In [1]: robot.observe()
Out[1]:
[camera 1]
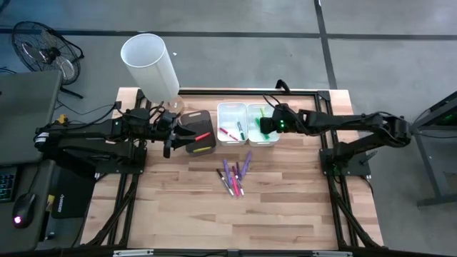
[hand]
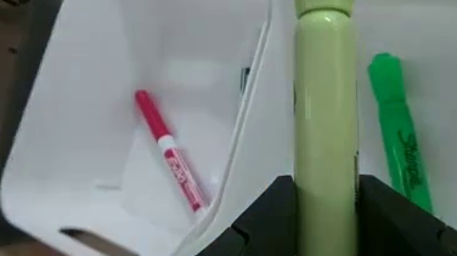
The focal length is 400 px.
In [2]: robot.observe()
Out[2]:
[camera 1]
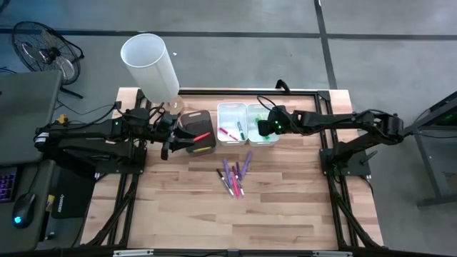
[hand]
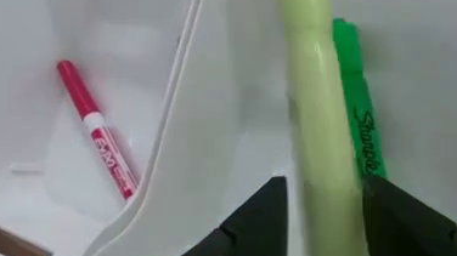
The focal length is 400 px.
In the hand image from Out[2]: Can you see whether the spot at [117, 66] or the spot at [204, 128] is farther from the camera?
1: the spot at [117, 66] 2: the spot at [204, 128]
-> 1
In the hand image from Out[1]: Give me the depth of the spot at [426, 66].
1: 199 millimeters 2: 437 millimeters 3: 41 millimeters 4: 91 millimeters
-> 1
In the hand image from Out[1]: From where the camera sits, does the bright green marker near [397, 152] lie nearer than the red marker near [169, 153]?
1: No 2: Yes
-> 2
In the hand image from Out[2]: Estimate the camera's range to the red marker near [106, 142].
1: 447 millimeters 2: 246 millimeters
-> 2
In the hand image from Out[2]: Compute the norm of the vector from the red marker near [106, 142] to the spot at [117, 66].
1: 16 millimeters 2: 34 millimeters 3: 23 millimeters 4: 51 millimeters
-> 4
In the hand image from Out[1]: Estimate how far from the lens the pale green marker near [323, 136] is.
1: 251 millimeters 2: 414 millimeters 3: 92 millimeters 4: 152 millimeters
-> 3
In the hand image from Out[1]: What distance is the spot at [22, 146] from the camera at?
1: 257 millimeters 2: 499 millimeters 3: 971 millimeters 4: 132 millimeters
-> 1
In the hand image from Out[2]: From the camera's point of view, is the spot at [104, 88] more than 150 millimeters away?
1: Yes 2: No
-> 1
